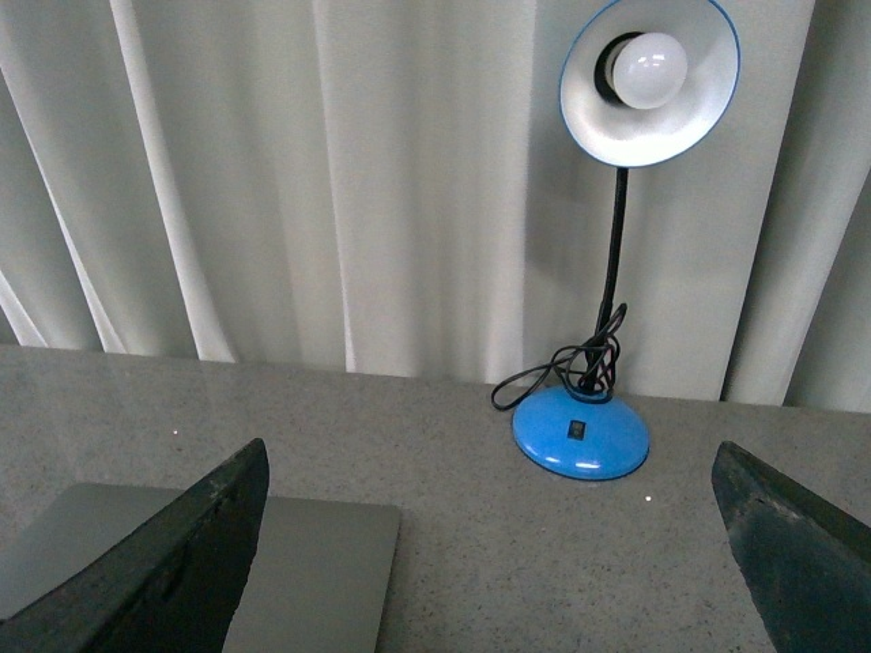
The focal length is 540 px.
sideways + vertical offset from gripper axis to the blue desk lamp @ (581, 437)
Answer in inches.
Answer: 5.1 inches right, then 10.8 inches down
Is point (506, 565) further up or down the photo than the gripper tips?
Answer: down
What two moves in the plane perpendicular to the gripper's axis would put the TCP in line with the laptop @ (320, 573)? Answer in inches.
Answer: 3.8 inches left, then 11.5 inches down
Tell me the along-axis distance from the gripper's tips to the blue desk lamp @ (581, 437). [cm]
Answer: 32.1 centimeters
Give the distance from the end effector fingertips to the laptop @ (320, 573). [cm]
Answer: 35.8 centimeters
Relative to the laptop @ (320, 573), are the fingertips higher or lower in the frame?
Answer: higher
